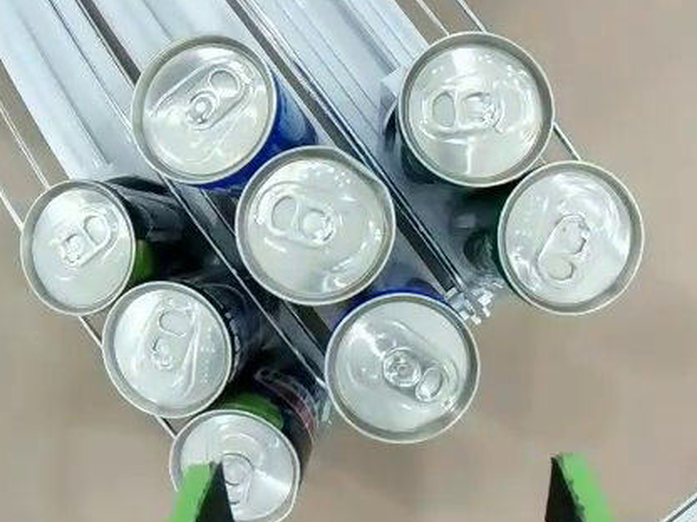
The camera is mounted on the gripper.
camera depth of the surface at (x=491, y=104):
19.0 cm
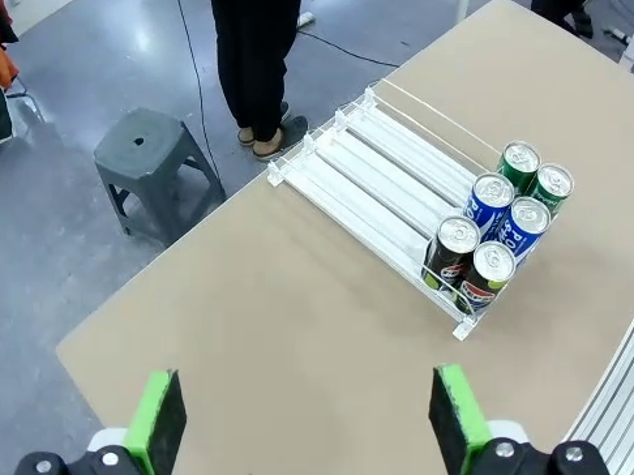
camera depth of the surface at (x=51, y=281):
160.5 cm
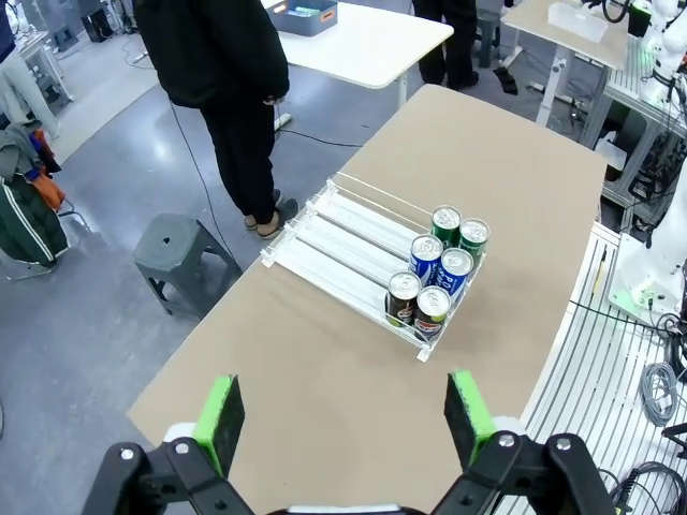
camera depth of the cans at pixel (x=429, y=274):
62.9 cm
